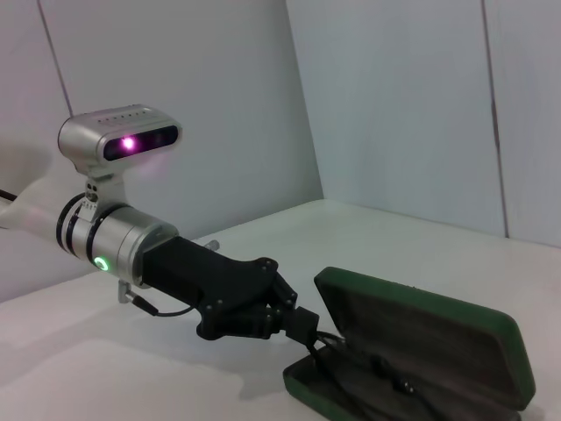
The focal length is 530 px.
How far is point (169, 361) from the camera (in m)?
0.487
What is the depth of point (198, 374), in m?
0.456
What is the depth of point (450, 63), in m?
0.604
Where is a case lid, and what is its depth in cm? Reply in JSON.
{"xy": [457, 344], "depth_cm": 32.0}
